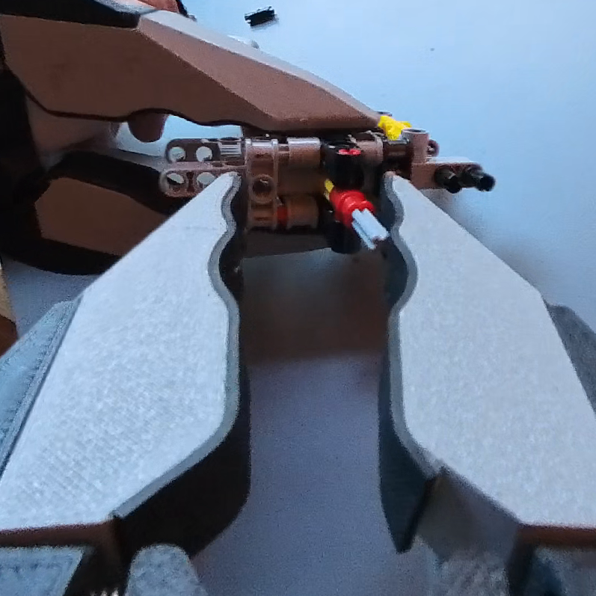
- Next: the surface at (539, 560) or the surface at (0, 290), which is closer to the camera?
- It looks like the surface at (539, 560) is nearer.
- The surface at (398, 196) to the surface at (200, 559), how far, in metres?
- The distance is about 0.123 m.
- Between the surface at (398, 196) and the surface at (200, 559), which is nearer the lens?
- The surface at (398, 196) sits closer.
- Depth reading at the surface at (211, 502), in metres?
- It's roughly 0.074 m from the lens.
